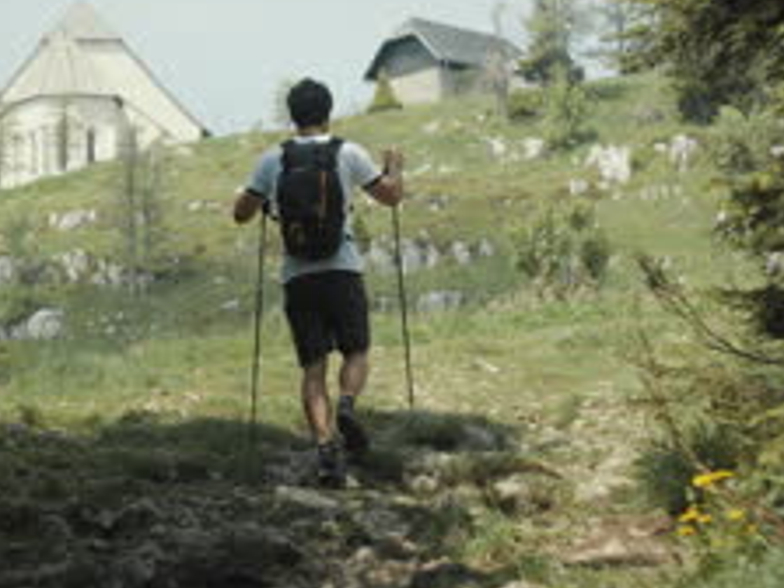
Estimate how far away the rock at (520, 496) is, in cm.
650.8
